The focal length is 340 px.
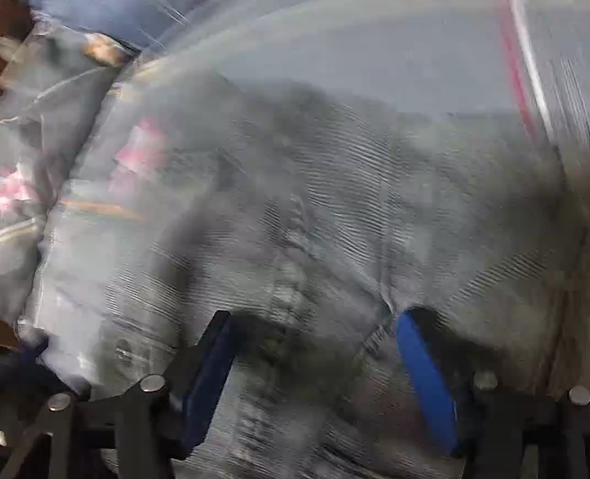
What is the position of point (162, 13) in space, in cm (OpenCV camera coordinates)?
(-19.8, -32.3, 38.2)

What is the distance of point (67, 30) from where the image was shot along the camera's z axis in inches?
17.16

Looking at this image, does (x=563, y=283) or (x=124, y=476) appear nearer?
(x=124, y=476)

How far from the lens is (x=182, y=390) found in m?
0.077

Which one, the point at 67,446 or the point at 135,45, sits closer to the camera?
the point at 67,446

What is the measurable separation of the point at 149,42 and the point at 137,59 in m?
0.043

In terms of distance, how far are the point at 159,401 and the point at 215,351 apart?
0.102 feet

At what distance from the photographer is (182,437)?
0.064m

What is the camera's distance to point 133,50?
0.452 m

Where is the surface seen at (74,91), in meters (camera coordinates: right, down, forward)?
(-0.349, -0.225, 0.410)

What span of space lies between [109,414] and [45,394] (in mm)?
175

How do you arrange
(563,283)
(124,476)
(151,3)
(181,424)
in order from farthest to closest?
(151,3)
(563,283)
(181,424)
(124,476)

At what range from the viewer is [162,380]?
7.8cm

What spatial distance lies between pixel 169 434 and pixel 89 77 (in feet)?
1.818

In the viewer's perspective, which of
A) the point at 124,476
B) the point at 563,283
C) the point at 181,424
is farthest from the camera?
the point at 563,283

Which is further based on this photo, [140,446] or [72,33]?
[72,33]

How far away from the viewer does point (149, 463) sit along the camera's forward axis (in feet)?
0.166

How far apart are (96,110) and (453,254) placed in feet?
1.673

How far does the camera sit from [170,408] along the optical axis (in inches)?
2.80

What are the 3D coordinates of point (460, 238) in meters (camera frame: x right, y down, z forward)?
(0.063, 0.000, 0.118)

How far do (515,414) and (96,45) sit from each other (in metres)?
0.650

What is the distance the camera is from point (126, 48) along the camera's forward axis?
0.446 meters

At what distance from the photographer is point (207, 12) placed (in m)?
0.365
